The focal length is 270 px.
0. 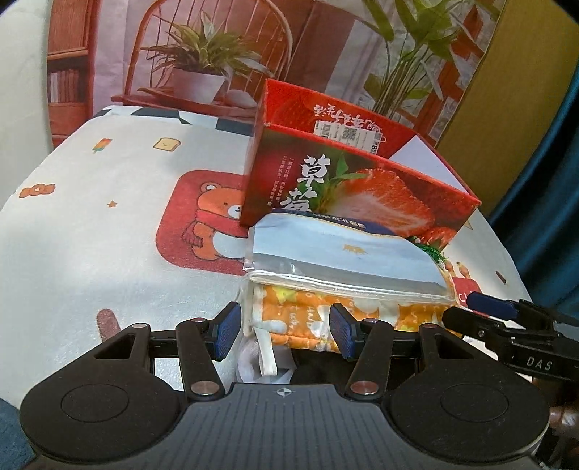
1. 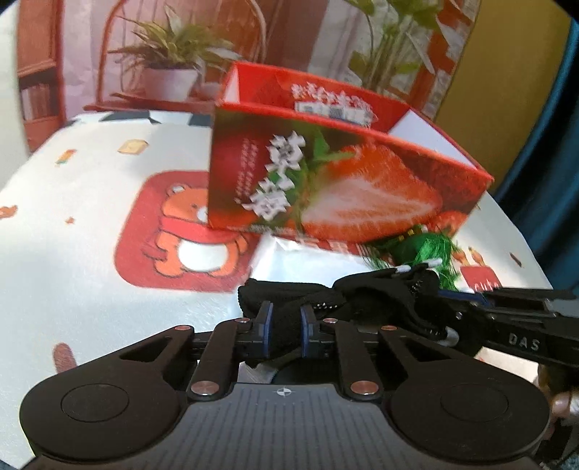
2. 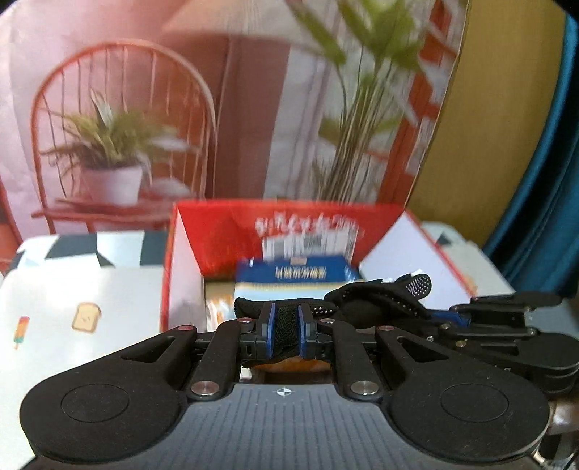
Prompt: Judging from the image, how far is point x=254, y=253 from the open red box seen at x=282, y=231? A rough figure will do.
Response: 5 cm

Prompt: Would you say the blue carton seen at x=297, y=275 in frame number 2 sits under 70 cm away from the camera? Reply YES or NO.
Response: YES

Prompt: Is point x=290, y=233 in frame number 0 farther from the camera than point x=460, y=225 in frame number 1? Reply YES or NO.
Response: NO

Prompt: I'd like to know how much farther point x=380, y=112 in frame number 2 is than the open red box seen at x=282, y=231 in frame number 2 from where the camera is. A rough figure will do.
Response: 19 cm

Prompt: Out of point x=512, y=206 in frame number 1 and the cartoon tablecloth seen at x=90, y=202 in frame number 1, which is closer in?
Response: The cartoon tablecloth seen at x=90, y=202 in frame number 1

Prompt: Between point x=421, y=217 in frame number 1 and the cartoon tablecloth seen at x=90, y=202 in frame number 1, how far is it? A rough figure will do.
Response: 38 cm

